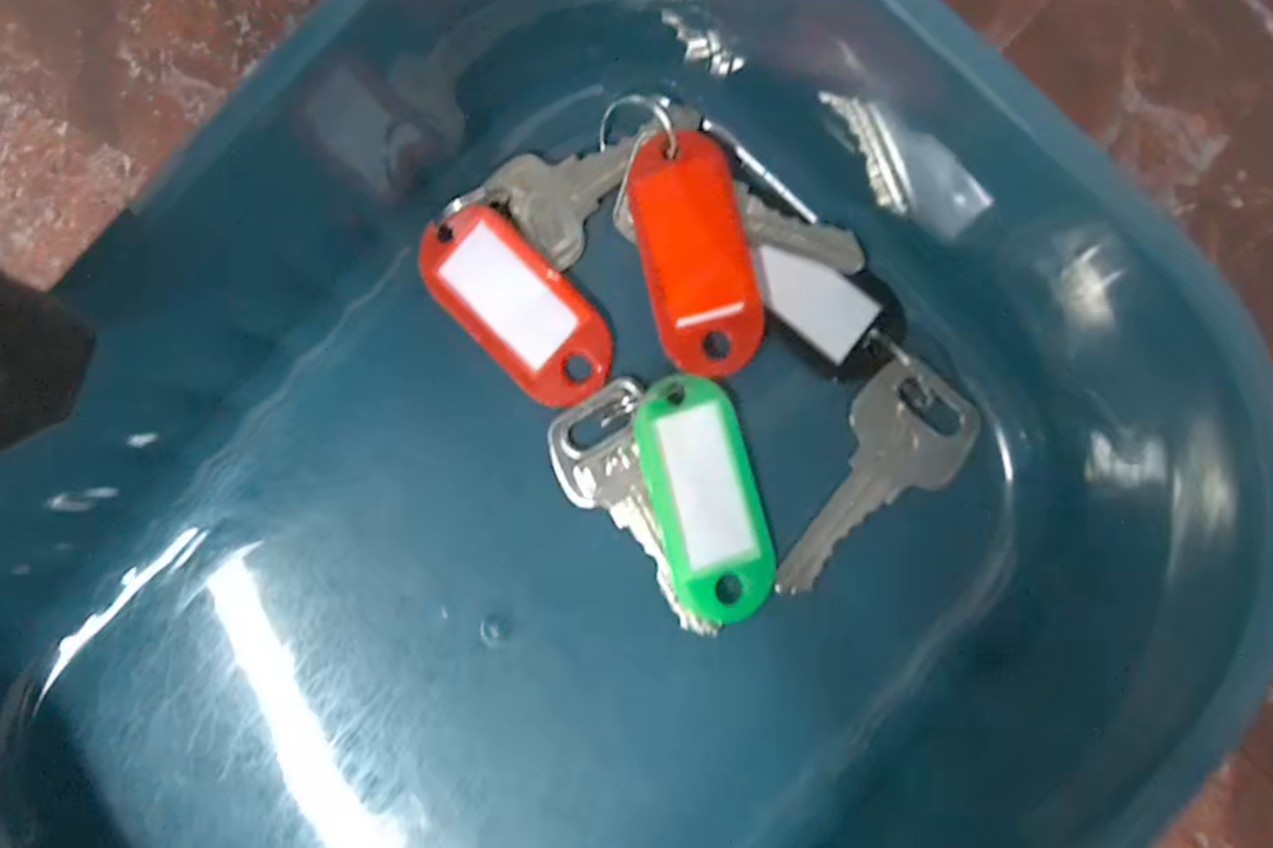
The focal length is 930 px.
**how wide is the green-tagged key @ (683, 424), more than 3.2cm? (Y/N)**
N

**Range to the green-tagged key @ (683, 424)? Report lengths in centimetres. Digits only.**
19.3

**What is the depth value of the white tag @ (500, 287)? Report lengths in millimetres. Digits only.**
198

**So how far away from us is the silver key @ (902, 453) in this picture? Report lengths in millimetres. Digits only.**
191

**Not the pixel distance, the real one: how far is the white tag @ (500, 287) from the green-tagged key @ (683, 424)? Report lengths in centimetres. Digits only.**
4.7

